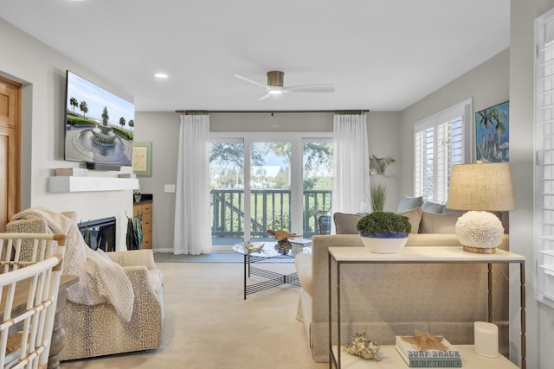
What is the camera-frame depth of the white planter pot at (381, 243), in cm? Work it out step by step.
Edges: (361, 241), (407, 239)
True size across the view ≈ 26.2 cm
Apparent size = √((407 - 361)² + (241 - 239)²) = 46 px
Focal length ≈ 340 px
Depth = focal length · true size / apparent size = 340 · 26.2 / 46 = 193.7 cm
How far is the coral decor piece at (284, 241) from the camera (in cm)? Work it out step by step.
Edges: (267, 232), (290, 243)
True size across the view ≈ 28.2 cm
Apparent size = √((290 - 267)² + (243 - 232)²) = 25 px
Depth = focal length · true size / apparent size = 340 · 28.2 / 25 = 383.5 cm
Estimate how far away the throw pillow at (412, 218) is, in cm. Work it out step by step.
Edges: (414, 208), (414, 233)
True size across the view ≈ 18.2 cm
Apparent size = 233 - 208 = 25 px
Depth = focal length · true size / apparent size = 340 · 18.2 / 25 = 247.5 cm
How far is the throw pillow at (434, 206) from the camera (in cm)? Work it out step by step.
Edges: (422, 204), (443, 210)
True size across the view ≈ 22.0 cm
Apparent size = √((443 - 422)² + (210 - 204)²) = 22 px
Depth = focal length · true size / apparent size = 340 · 22.0 / 22 = 340.0 cm
